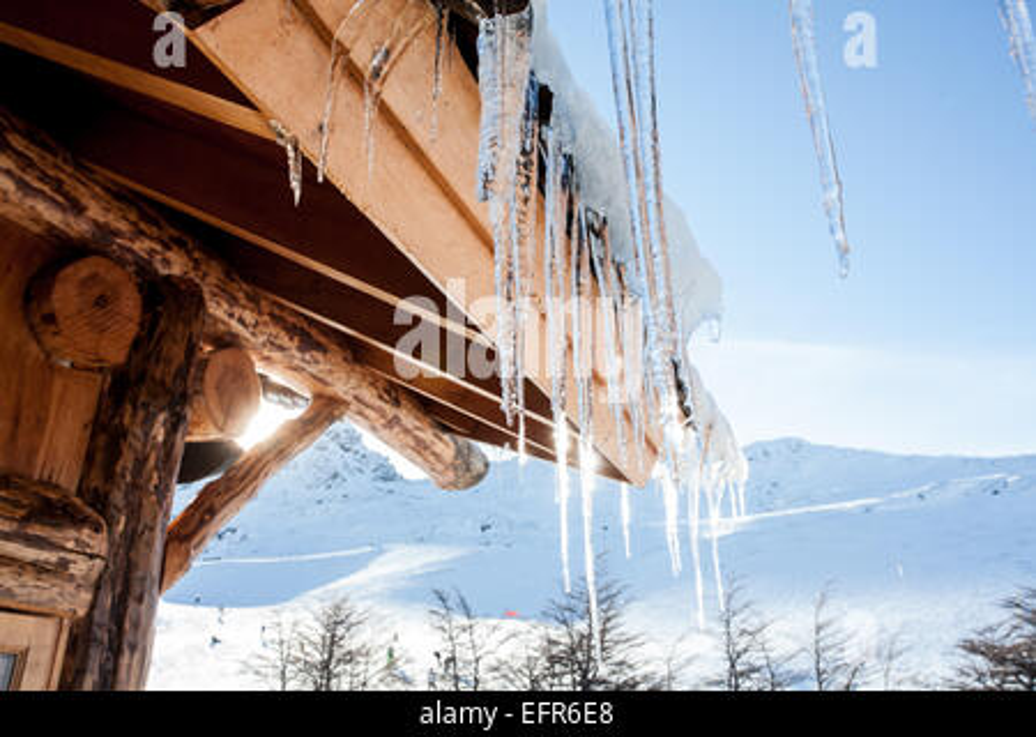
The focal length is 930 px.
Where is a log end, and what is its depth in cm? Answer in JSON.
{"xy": [86, 314], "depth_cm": 191.2}
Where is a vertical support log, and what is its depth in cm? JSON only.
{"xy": [136, 489], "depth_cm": 197.7}
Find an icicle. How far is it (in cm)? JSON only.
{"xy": [558, 325], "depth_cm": 189.3}
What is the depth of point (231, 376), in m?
2.36
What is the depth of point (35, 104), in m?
1.77
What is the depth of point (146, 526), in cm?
199.5
